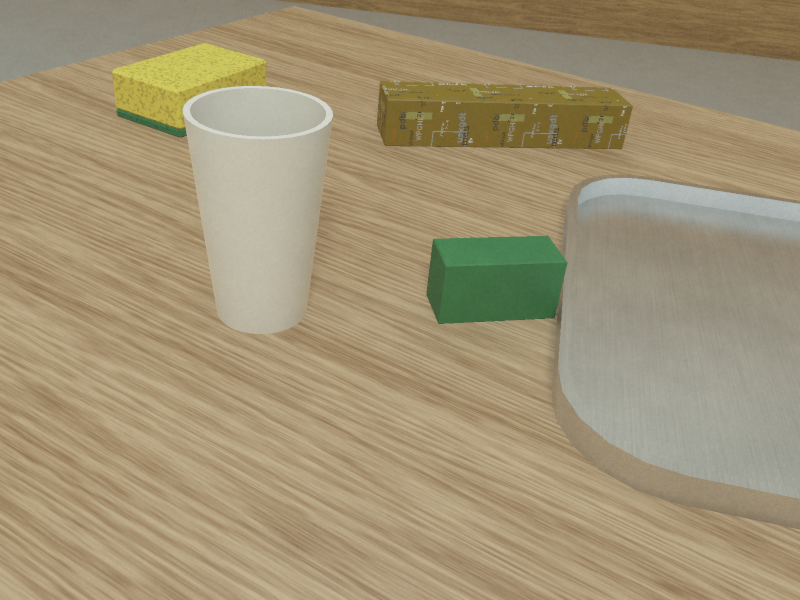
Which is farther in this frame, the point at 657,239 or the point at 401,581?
the point at 657,239

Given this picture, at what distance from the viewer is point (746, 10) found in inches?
127.75

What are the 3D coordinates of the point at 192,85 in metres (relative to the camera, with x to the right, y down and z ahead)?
(-0.153, -0.158, 0.581)

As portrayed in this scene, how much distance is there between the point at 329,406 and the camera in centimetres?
35.3

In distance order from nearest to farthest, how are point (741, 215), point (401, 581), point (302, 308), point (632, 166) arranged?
point (401, 581) < point (302, 308) < point (741, 215) < point (632, 166)

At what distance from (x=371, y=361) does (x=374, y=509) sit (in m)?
0.093

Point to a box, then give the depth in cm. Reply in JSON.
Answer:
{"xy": [501, 116], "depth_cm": 61.1}

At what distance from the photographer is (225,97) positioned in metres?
0.374

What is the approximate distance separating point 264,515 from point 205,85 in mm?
392

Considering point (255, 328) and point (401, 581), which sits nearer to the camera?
point (401, 581)

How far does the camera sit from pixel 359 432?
1.118 ft

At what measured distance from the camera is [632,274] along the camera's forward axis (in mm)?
469

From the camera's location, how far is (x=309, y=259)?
0.386 m

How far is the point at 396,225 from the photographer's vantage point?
50.2 cm

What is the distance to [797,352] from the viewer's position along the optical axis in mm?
415

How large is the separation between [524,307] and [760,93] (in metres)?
2.879

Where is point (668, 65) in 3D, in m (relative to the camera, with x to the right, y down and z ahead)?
(1.058, -0.924, 3.104)

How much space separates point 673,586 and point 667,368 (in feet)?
0.432
